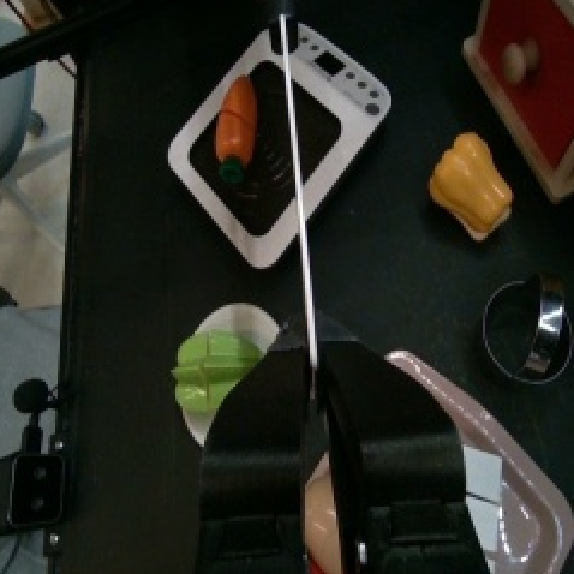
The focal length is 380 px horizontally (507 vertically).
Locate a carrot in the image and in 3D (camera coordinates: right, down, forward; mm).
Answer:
[241,121], at (-49, -133, 404)

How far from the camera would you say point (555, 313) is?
268 mm

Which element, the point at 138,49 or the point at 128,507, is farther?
the point at 138,49

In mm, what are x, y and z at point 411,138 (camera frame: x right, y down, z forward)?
(133, -119, 398)

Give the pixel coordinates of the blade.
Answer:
(299, 212)

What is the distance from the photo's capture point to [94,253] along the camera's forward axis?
17.03 inches

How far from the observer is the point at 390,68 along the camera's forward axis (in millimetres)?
435

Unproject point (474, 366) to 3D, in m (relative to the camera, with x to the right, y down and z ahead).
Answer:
(0.157, 0.050, 0.313)

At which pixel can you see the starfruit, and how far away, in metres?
(224, 373), 0.315 metres

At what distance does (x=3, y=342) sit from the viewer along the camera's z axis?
0.495 m

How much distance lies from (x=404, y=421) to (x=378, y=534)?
1.7 cm

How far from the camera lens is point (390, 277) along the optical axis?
0.353 m

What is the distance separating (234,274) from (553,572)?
313 mm

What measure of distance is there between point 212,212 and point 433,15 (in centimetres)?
31.9

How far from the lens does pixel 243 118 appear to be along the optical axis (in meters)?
0.407

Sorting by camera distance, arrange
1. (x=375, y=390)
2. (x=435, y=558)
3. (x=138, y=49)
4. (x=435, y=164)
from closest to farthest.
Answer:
(x=435, y=558), (x=375, y=390), (x=435, y=164), (x=138, y=49)

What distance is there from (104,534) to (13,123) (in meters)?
0.842

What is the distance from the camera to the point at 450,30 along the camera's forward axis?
1.427ft

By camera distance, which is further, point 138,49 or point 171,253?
point 138,49

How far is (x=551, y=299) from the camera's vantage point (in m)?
0.271
